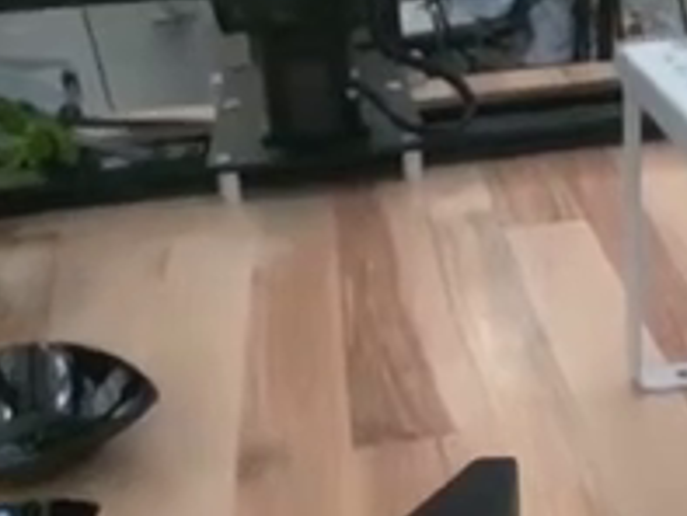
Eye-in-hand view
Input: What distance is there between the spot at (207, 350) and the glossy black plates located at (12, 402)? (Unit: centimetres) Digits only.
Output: 8.9
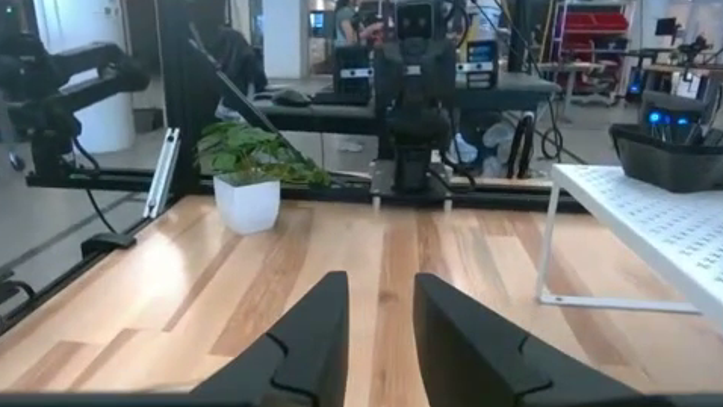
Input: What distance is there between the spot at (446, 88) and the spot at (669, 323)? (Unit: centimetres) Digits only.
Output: 31.7
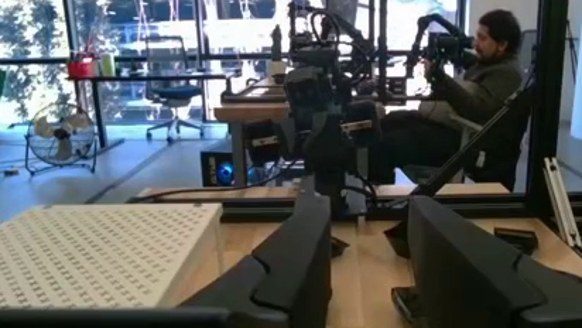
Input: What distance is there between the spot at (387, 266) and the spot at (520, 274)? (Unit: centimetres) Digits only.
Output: 60.1
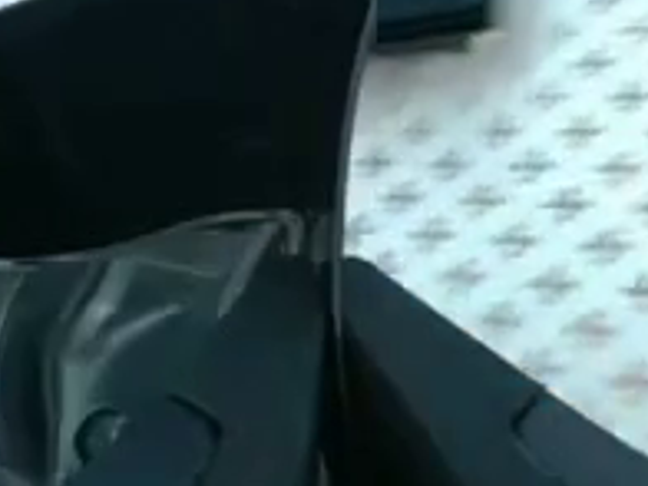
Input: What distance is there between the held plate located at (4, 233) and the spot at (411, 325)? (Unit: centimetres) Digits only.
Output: 7.1
